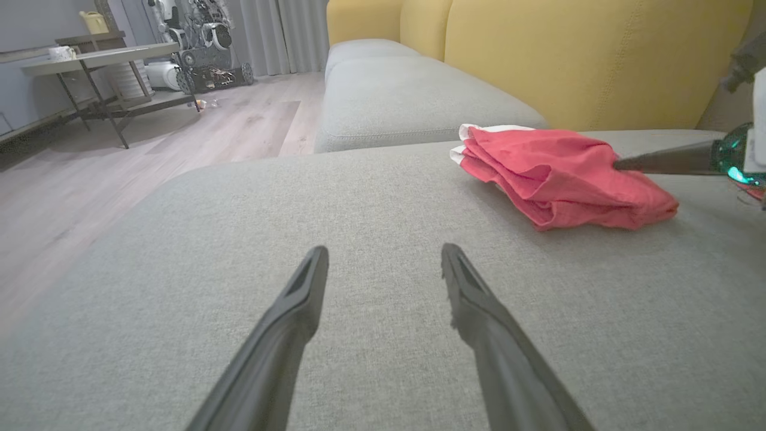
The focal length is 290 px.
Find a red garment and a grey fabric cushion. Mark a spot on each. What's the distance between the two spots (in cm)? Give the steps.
Red garment: at (570, 199), depth ≈ 23.2 cm
Grey fabric cushion: at (637, 304), depth ≈ 20.5 cm
Difference in the image plane ≈ 8.5 cm
Depth difference = 23.2 - 20.5 = 2.7 cm
Distance = √(difference in the image plane² + depth difference²) = √(8.5² + 2.7²) = 8.9 cm
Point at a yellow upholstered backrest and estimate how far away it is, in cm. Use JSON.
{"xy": [613, 63], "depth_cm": 56.8}
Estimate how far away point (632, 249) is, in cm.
24.2
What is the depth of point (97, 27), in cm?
204.0
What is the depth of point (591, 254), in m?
0.240
